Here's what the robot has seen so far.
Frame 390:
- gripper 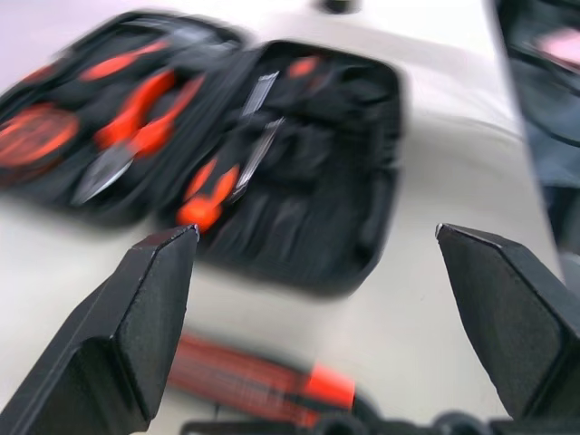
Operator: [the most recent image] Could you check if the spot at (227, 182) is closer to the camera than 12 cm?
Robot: No.
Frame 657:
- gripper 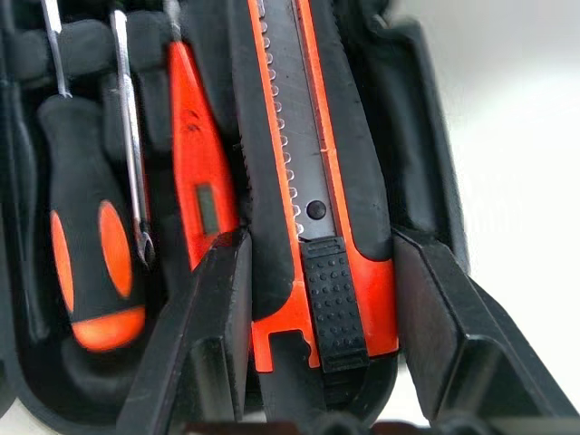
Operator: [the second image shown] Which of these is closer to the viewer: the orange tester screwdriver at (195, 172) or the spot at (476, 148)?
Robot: The orange tester screwdriver at (195, 172).
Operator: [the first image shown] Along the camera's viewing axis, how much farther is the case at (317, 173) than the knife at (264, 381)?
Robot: Roughly 8.3 cm.
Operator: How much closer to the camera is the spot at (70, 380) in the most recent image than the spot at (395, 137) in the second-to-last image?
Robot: 16.9 cm.
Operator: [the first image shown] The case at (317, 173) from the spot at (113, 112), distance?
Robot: Roughly 15.8 cm.
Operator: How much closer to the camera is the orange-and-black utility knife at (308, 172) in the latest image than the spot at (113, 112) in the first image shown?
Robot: 16.3 cm.
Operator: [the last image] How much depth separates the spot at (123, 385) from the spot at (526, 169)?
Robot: Roughly 2.8 cm.
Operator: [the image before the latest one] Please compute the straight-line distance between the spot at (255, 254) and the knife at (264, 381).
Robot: Roughly 6.8 cm.
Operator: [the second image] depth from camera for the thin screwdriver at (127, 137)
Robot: Roughly 12.0 cm.
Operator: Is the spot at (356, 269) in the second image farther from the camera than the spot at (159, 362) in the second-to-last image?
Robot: Yes.
